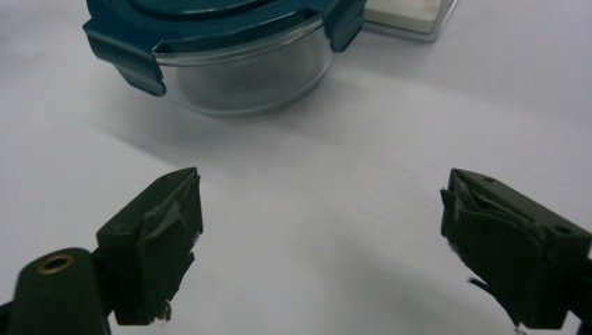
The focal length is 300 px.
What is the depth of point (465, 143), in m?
0.166
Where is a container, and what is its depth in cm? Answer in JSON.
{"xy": [235, 53], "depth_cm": 13.4}
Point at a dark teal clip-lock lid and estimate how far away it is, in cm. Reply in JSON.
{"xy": [136, 28], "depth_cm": 13.9}
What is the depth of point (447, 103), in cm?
18.2
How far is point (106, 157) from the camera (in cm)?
18.9
